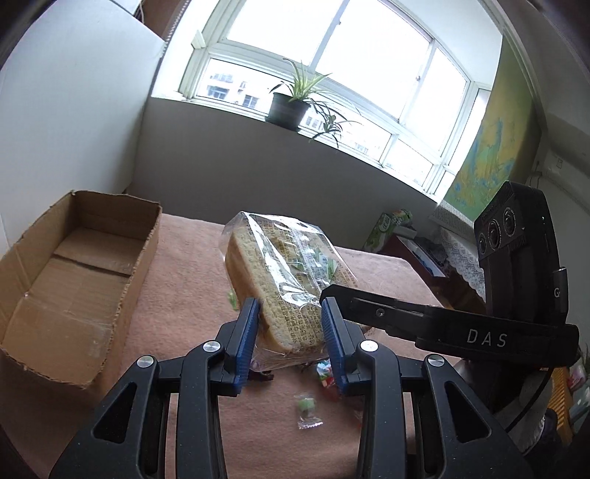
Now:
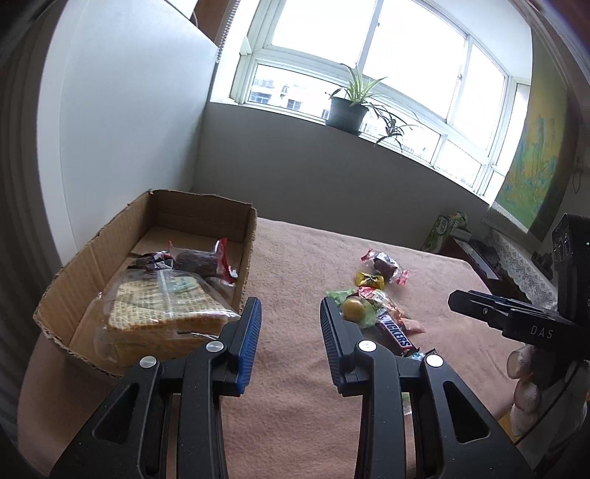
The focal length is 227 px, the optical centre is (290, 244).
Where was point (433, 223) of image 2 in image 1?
[376, 220]
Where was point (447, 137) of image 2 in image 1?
[398, 136]
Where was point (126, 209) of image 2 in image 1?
[48, 211]
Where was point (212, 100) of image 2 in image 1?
[154, 95]
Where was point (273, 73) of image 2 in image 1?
[226, 69]
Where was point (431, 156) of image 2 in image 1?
[380, 154]
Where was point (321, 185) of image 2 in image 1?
[257, 182]
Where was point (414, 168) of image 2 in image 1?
[359, 166]
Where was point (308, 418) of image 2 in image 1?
hidden
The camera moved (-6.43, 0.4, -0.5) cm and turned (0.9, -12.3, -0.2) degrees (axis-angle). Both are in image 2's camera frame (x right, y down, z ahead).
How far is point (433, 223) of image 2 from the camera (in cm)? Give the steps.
In image 1: (376, 220)
Lens distortion: too large to triangulate
Depth by eye ≈ 98.2 cm
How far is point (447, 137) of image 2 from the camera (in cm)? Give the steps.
In image 1: (398, 136)
Lens distortion: too large to triangulate
Depth by eye ≈ 141.6 cm
